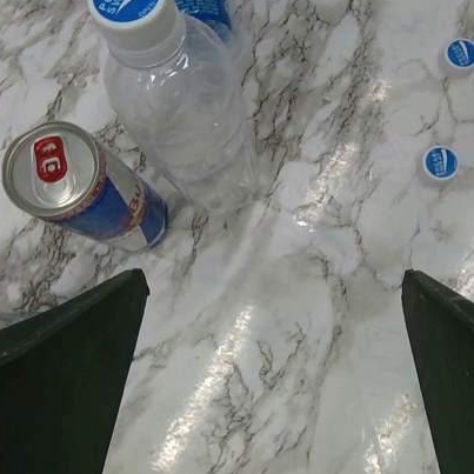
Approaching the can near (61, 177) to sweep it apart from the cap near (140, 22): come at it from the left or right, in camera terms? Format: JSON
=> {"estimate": "right"}
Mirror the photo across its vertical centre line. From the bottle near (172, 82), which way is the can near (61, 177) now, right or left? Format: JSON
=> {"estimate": "right"}
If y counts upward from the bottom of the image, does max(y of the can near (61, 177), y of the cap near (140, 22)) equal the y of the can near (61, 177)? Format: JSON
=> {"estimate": "no"}
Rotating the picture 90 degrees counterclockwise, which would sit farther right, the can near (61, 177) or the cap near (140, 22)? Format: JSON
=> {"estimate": "the can"}
